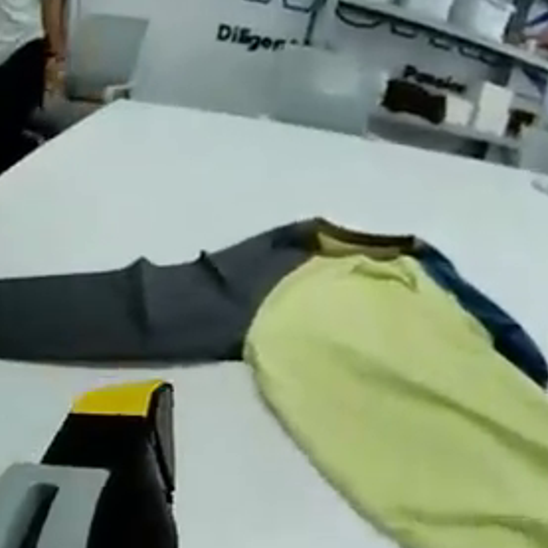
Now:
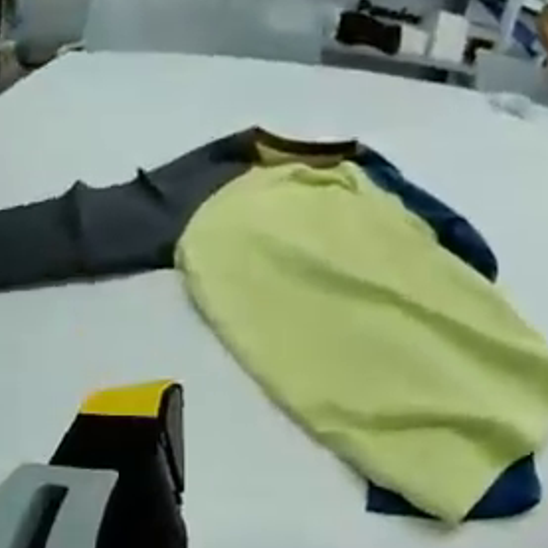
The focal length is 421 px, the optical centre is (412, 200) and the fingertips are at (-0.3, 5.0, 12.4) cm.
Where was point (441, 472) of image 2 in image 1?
out of view
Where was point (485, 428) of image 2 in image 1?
[534, 526]
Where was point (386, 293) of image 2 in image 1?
[446, 397]
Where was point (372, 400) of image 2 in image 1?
[436, 500]
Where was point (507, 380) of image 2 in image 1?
out of view
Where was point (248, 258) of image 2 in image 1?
[313, 353]
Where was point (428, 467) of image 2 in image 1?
out of view
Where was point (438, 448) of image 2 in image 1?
[492, 542]
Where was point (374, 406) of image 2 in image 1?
[438, 506]
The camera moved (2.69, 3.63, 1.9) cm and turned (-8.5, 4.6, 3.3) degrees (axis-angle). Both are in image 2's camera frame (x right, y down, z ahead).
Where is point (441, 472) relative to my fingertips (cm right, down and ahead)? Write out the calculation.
Same point in image 1: out of view, so can't triangulate
Depth: about 17.5 cm
Right of the camera: about 1.4 cm
Down from the camera: about 13.3 cm
From the fingertips = (right, down, depth) - fingertips = (1.4, 13.3, 17.5) - (-0.3, 5.0, 12.4) = (1.7, 8.3, 5.1) cm
Between the fingers? no
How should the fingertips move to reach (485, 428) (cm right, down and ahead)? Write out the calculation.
Same point in image 1: (534, 526)
Lens distortion: too large to triangulate
Depth: about 19.8 cm
Right of the camera: about 3.9 cm
Down from the camera: about 12.1 cm
From the fingertips = (right, down, depth) - fingertips = (3.9, 12.1, 19.8) - (-0.3, 5.0, 12.4) = (4.2, 7.1, 7.4) cm
Between the fingers? no
